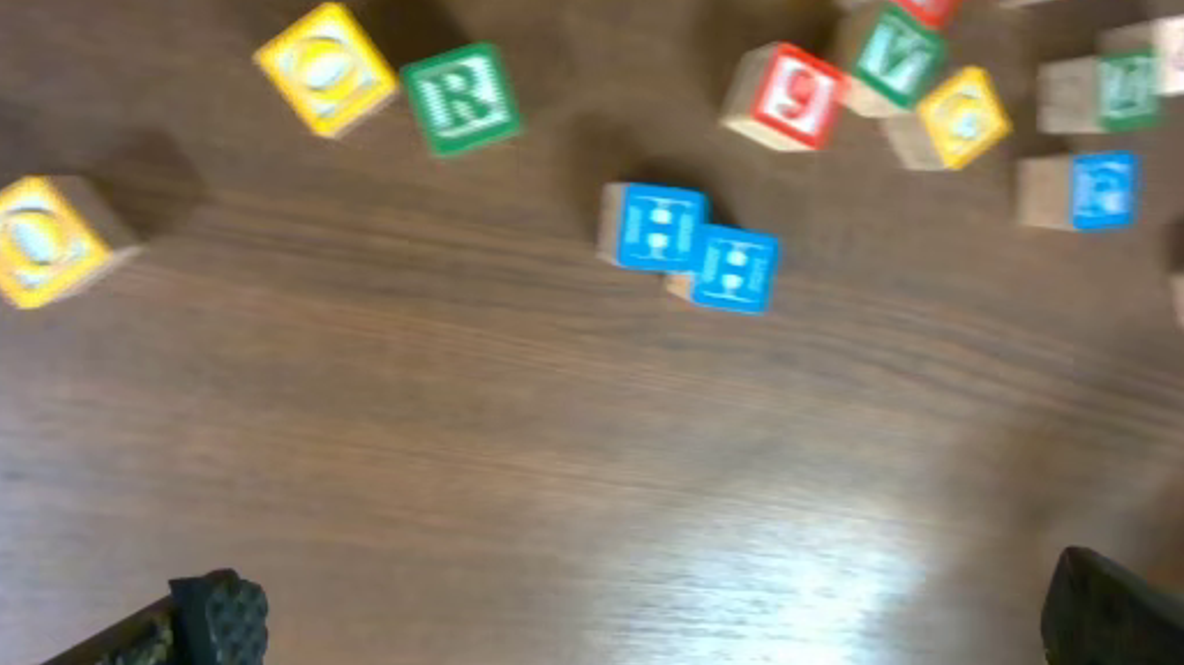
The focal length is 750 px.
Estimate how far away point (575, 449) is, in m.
0.319
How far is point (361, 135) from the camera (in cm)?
27.2
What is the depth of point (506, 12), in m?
0.275
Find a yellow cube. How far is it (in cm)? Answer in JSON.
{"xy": [42, 238], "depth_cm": 22.7}
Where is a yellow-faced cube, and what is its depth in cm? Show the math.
Location: (319, 58)
Opposite edges: (289, 102), (368, 42)
Span in the image = √((368 − 289)² + (102 − 42)²) = 99 px
Physical span ≈ 3.2 cm
Distance from the camera = focal length × physical span ÷ span in the image = 750 × 3.2 ÷ 99 = 24.2 cm
